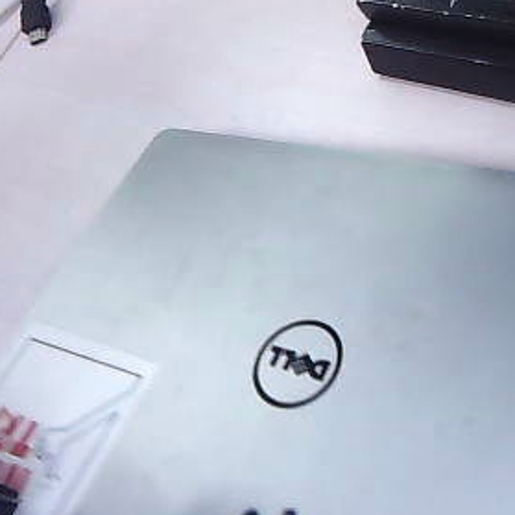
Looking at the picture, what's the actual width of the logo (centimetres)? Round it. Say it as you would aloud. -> Four centimetres
